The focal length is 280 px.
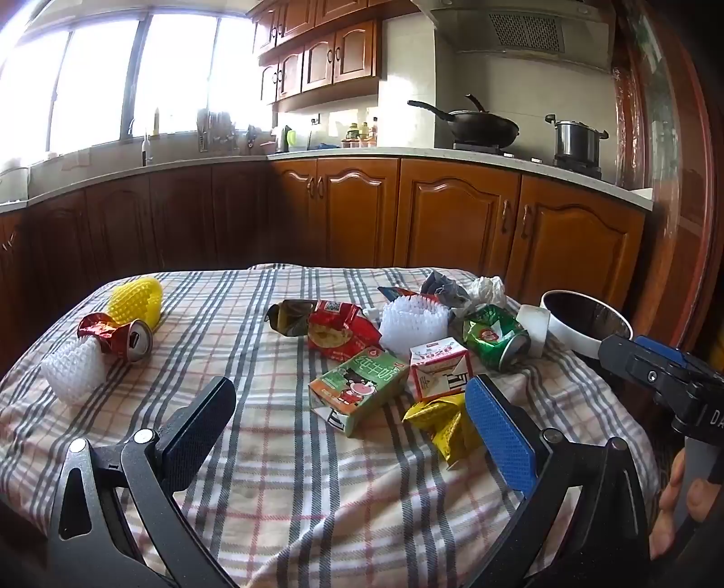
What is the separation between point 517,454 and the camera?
61 millimetres

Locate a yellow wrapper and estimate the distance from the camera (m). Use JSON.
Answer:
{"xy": [444, 425], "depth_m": 0.190}

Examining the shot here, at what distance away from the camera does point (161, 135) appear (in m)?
1.299

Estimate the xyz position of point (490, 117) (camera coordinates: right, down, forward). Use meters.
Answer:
(0.554, -0.702, 0.820)

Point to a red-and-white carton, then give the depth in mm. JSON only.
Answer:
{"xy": [437, 367], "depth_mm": 206}

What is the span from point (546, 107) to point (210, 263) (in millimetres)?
2014

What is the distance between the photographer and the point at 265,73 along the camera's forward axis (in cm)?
164.2

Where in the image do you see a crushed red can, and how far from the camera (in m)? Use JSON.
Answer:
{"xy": [120, 337], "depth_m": 0.225}

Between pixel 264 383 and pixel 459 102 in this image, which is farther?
pixel 459 102

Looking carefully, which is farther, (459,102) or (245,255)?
(245,255)

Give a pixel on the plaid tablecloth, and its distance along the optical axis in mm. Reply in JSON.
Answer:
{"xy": [281, 475], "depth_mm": 171}

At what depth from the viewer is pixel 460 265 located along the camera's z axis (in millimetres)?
953

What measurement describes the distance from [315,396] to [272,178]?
156.8 cm

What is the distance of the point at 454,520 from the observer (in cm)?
13.4

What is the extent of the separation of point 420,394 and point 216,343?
246mm

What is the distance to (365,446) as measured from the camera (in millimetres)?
199

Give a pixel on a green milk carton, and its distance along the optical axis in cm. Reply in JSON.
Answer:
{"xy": [358, 389], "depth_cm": 22.3}

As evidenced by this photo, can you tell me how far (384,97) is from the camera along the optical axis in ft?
3.936

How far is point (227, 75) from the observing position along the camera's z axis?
159.1 cm

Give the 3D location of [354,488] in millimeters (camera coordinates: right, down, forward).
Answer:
(4, 134, 163)

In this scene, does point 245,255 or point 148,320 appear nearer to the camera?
point 148,320

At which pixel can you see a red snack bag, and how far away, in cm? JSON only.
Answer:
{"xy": [340, 330], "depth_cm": 28.3}

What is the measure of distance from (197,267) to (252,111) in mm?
1466
